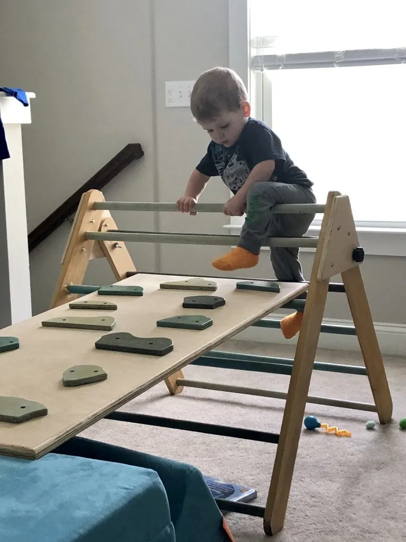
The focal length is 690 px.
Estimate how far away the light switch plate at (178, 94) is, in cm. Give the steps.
Endpoints: (164, 83), (194, 83)
Actual size ≈ 12.1 cm
Apparent size = 194 - 164 = 30 px
Depth = focal length · actual size / apparent size = 690 · 12.1 / 30 = 278.3 cm
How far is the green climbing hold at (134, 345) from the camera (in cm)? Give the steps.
Endpoints: (96, 341), (172, 350)
Actual size ≈ 13.2 cm
Apparent size = √((172 - 96)² + (350 - 341)²) = 77 px
Depth = focal length · actual size / apparent size = 690 · 13.2 / 77 = 118.3 cm
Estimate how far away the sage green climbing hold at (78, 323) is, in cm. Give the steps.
Endpoints: (41, 323), (115, 323)
Actual size ≈ 14.6 cm
Apparent size = 115 - 41 = 74 px
Depth = focal length · actual size / apparent size = 690 · 14.6 / 74 = 136.1 cm
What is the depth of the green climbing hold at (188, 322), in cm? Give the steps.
Endpoints: (156, 322), (212, 322)
Actual size ≈ 10.8 cm
Apparent size = 212 - 156 = 56 px
Depth = focal length · actual size / apparent size = 690 · 10.8 / 56 = 133.1 cm
